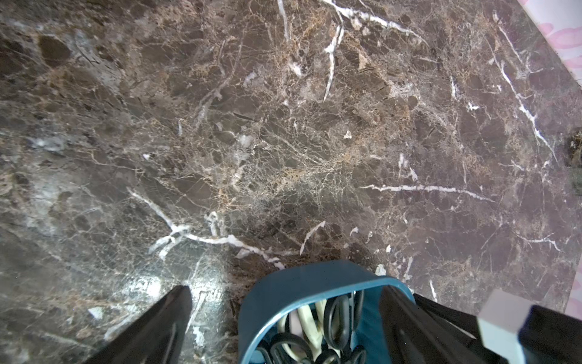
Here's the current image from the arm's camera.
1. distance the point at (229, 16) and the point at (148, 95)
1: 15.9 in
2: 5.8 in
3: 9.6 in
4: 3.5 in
4
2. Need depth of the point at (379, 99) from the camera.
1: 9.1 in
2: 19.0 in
1
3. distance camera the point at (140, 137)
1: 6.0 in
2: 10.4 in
1
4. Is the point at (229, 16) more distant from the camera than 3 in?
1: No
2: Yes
2
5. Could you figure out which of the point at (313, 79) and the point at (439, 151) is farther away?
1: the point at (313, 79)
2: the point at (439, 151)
2
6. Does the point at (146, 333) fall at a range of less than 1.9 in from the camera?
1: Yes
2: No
2
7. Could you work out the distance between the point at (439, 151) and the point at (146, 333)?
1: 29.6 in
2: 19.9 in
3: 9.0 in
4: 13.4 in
4
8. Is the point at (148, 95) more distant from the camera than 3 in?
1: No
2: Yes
2
